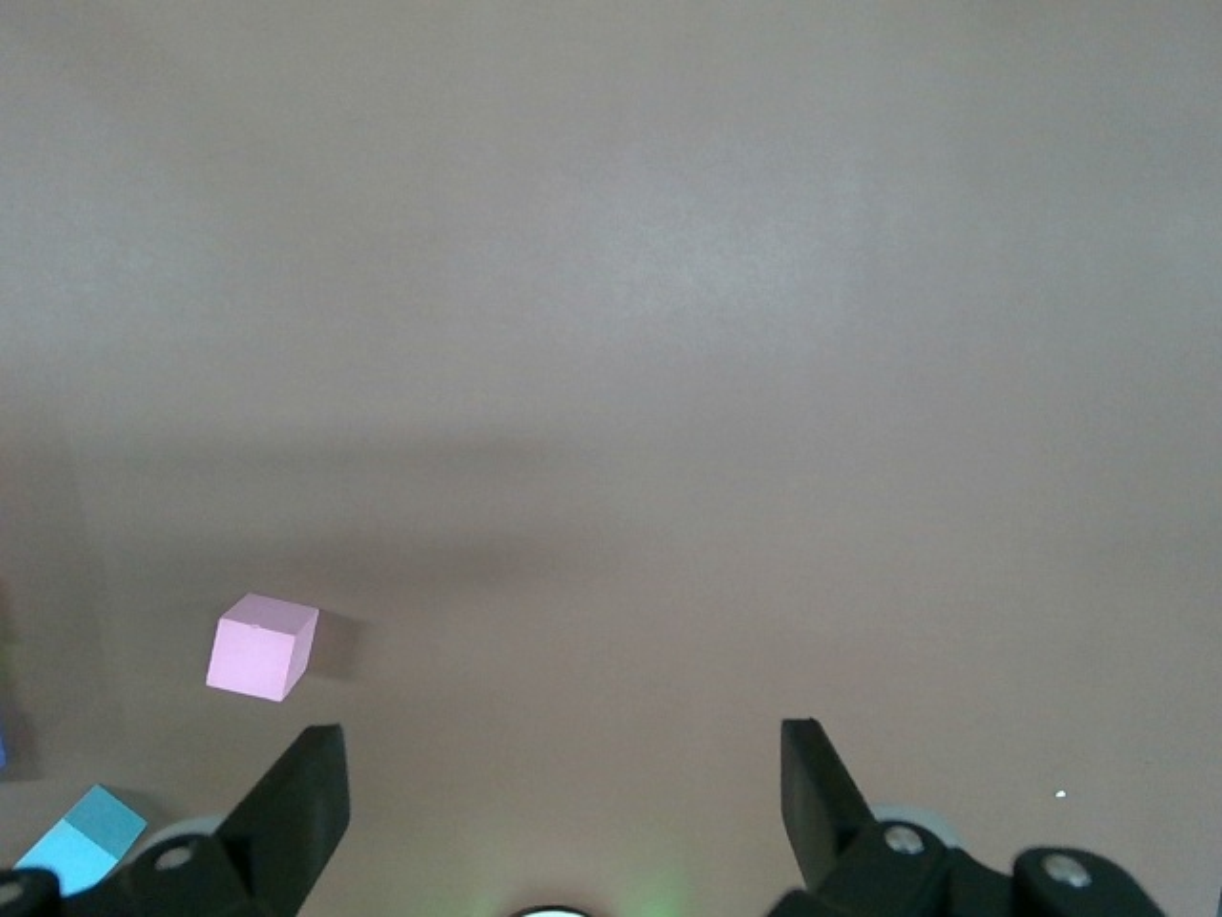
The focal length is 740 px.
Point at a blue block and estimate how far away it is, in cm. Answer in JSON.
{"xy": [90, 839], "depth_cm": 63.1}
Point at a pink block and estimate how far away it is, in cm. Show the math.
Position in the image: (264, 635)
Endpoints: (251, 694), (272, 599)
Apparent size = √((272 - 251)² + (694 - 599)²) = 97 px
Actual size ≈ 7.9 cm
Distance = focal length × actual size / apparent size = 740 × 7.9 / 97 = 60.3 cm
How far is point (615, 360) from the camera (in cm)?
61.8
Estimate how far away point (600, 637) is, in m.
0.66
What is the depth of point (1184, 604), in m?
0.67
